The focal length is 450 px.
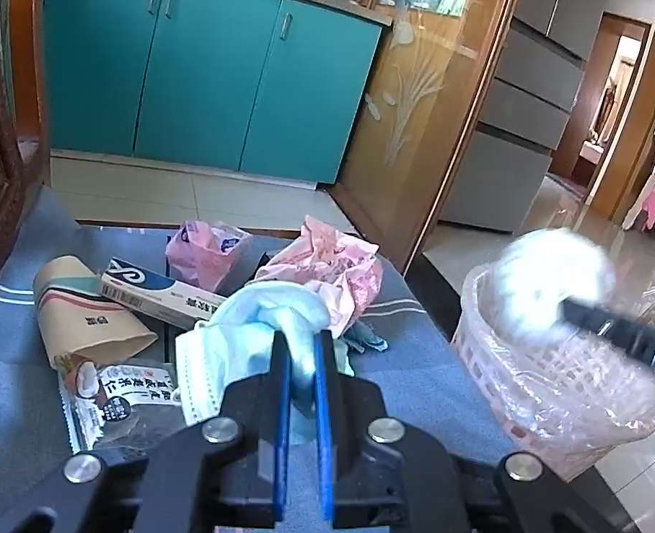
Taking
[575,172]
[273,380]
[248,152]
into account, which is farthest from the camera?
[575,172]

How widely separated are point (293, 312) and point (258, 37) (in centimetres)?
154.6

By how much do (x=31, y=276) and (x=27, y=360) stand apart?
105 millimetres

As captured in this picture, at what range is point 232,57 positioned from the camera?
56.21 inches

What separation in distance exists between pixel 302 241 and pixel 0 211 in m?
0.248

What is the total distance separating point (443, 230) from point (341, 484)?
6.555ft

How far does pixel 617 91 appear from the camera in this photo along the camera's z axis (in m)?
3.688

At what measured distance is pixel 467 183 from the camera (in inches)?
73.96

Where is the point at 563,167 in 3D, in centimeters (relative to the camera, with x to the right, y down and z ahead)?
(254.9, -100.6, 420.5)

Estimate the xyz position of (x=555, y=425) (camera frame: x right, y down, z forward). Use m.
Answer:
(0.192, 0.134, 0.319)

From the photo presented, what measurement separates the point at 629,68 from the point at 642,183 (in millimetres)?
1265

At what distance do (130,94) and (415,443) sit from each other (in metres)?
1.604

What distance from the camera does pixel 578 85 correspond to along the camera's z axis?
5.860 feet

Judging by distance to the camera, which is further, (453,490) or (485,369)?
(485,369)

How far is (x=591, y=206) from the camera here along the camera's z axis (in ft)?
12.303

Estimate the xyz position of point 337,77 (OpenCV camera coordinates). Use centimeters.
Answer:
(4.5, -72.7, 160.8)

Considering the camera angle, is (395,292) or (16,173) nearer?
(16,173)

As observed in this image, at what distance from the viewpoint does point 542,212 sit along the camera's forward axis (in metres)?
2.843

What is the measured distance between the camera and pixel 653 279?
2.560 metres

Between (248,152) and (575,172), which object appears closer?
(248,152)

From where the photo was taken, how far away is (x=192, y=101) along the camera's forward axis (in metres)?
1.472

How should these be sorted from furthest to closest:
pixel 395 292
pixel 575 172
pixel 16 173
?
pixel 575 172, pixel 395 292, pixel 16 173

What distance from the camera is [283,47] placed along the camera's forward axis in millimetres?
1467
